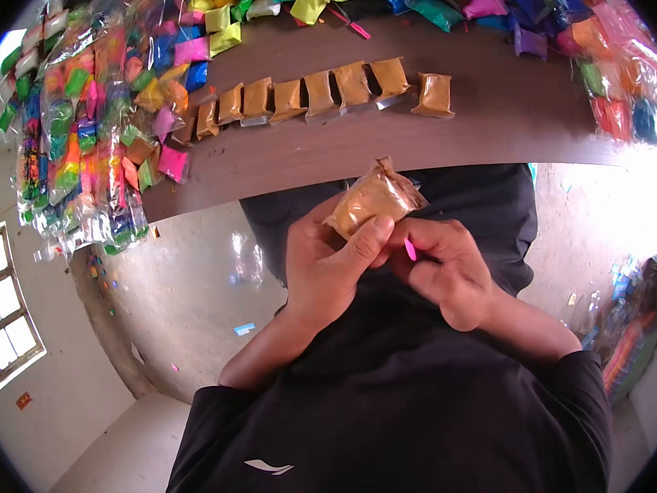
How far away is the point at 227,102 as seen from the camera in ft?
0.967

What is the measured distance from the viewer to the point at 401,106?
268 millimetres

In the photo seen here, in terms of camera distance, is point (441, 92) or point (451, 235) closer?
point (451, 235)

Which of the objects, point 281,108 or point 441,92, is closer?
point 441,92

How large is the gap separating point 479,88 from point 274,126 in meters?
0.285

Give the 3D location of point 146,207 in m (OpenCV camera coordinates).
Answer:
(-0.387, -0.082, 0.430)

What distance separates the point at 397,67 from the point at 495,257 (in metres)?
0.319

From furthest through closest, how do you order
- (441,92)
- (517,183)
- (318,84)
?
(517,183)
(318,84)
(441,92)

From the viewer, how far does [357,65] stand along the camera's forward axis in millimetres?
250

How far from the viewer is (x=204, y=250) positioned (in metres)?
1.236

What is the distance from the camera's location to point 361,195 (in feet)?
0.605

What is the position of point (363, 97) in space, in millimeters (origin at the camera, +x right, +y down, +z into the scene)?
(42, -178, 262)

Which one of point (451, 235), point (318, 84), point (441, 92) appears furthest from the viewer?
point (318, 84)

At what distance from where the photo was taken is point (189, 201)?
1.286 ft

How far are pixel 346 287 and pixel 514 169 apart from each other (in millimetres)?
368

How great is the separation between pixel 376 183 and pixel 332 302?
97 mm

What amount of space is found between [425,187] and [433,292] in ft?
1.001

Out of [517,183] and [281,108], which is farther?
[517,183]

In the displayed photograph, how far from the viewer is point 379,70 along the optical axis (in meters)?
0.240

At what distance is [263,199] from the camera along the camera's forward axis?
17.70 inches

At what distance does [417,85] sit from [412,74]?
0.061 ft

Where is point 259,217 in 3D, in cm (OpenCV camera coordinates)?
(-13.3, -5.5, 47.3)

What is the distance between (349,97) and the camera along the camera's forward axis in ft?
0.865
